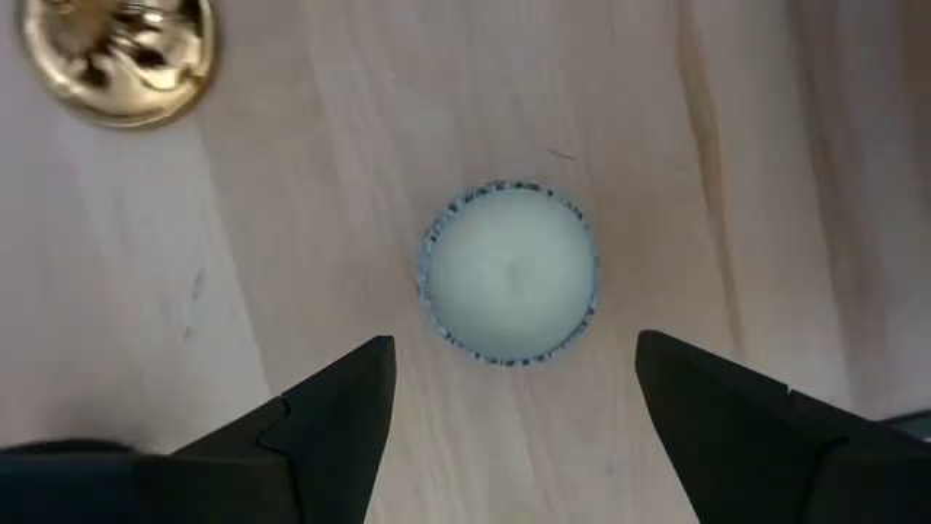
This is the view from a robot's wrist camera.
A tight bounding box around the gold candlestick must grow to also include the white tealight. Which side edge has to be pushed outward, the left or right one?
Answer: Right
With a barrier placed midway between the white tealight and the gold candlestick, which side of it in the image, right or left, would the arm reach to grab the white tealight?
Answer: Right
